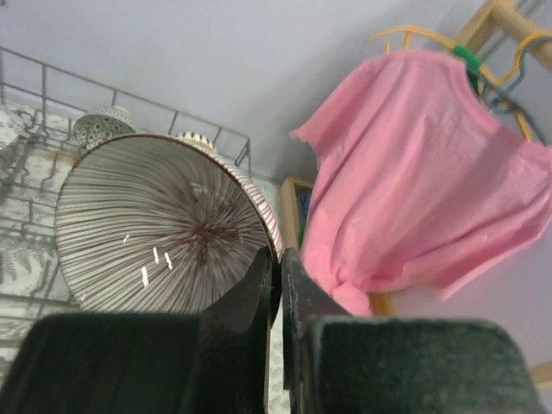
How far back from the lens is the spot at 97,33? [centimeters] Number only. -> 62
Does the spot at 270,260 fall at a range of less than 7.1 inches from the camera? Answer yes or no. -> Yes.
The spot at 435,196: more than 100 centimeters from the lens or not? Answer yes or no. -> No.
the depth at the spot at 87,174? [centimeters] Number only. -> 16
